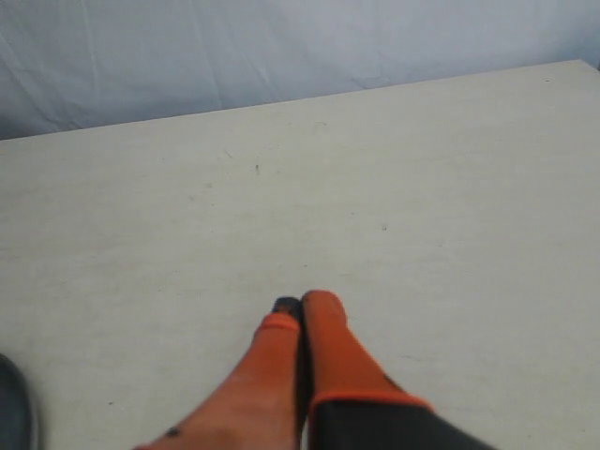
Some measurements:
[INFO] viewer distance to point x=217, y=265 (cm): 39.9
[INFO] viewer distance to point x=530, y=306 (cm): 32.1
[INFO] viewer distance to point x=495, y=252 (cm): 36.5
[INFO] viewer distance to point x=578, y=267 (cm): 34.2
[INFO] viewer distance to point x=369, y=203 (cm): 43.7
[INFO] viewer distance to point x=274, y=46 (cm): 63.3
